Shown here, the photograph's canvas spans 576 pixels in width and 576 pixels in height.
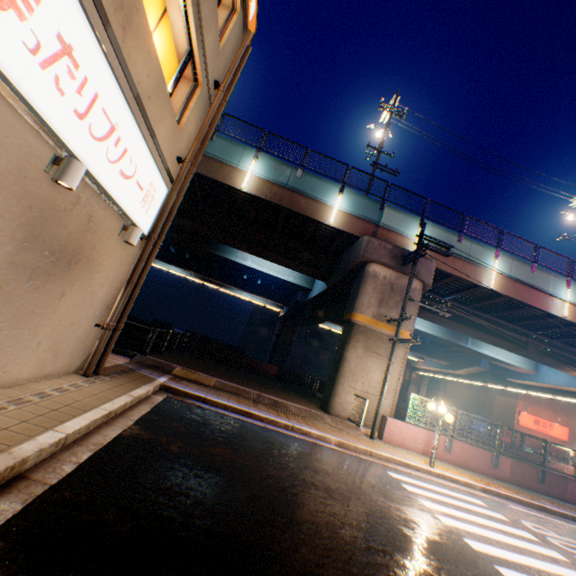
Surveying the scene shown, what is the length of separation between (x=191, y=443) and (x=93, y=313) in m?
3.86

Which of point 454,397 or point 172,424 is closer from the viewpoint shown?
point 172,424

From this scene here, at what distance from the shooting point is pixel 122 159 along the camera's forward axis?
5469mm

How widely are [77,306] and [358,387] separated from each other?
460 inches

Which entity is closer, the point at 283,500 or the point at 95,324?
the point at 283,500

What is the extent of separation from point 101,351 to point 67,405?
2366 mm

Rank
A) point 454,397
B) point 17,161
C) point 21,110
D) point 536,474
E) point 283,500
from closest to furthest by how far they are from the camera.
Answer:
1. point 21,110
2. point 17,161
3. point 283,500
4. point 536,474
5. point 454,397

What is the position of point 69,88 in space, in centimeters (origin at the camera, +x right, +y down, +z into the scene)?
(-289, -264, 381)

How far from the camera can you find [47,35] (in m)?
3.29

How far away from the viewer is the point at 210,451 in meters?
5.70

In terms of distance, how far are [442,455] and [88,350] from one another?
13.8 metres

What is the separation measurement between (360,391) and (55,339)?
39.1 feet

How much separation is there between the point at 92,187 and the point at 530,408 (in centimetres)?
4600

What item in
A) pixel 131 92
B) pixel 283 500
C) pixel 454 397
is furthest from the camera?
pixel 454 397

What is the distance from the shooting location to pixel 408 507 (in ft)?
20.9

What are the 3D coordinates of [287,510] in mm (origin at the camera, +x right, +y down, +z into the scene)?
(-7, 3471, 4488)

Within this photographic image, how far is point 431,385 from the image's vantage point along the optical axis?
201 ft

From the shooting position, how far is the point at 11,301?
443 cm

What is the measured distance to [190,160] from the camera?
8414 mm

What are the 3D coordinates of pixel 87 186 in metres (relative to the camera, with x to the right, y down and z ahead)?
(-3.59, -1.81, 5.16)

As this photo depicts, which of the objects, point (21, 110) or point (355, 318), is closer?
point (21, 110)

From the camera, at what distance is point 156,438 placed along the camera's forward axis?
543 cm

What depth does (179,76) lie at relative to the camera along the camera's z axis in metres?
7.05
